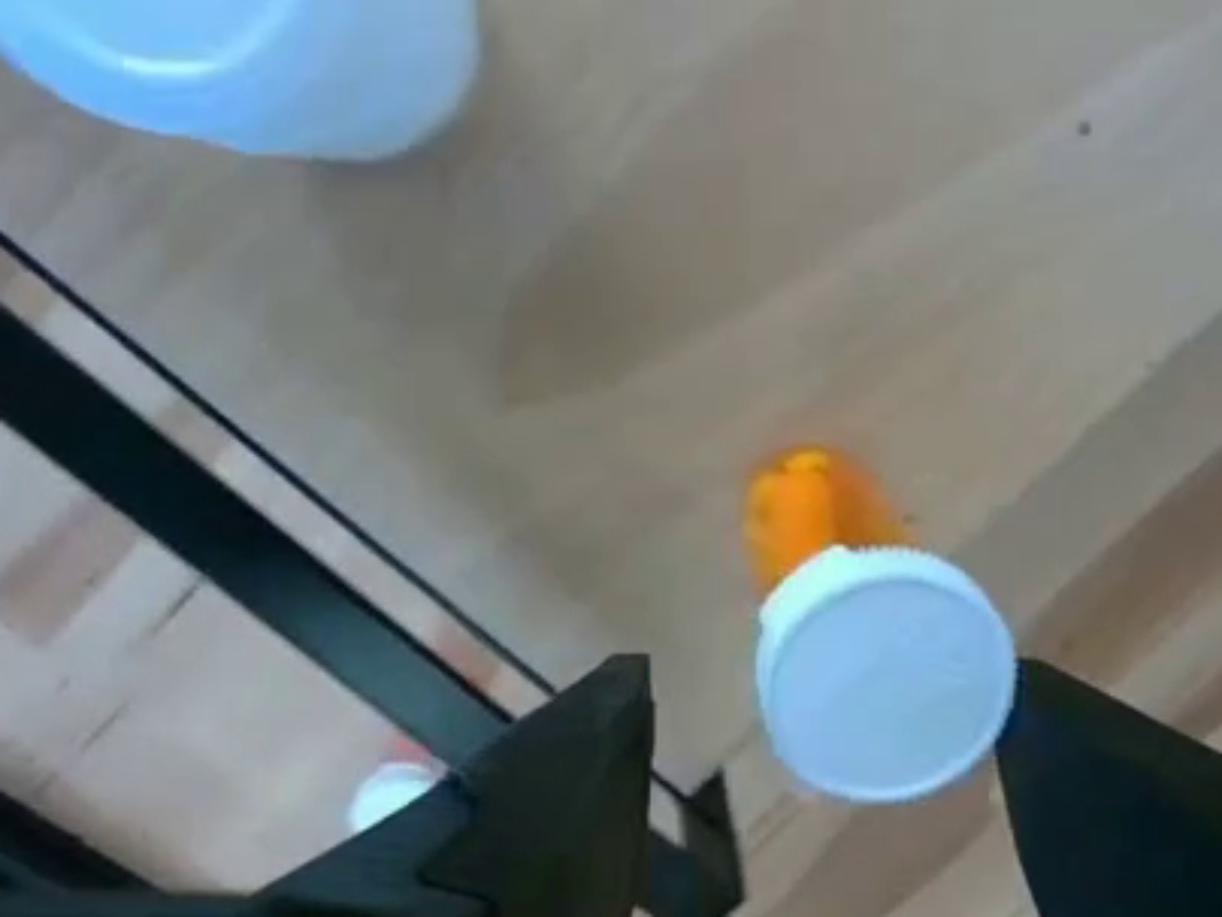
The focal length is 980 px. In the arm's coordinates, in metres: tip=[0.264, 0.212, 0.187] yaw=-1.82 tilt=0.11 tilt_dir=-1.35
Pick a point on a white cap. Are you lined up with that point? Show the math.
White cap: pixel (884, 661)
Where the gripper would land: (843, 705)
Offset right in the picture ~ 0.003 m
Offset up in the picture ~ 0.009 m
Picture right, in the arm's axes = (cos(yaw), sin(yaw)) = (cos(-1.82), sin(-1.82)) = (-0.247, -0.969)
Picture up, in the arm's axes = (-sin(yaw), cos(yaw)) = (0.969, -0.247)
Move = offset right * picture right + offset up * picture up = 0.003 * (-0.247, -0.969) + 0.009 * (0.969, -0.247) = (0.008, -0.005) m
Goal = tip + move = (0.264, 0.212) + (0.008, -0.005) = (0.272, 0.207) m
Distance to move = sqrt(0.008**2 + (-0.005)**2) = 0.009 m
Lined up (within 0.02 m)? 0.009 < 0.02, so yes
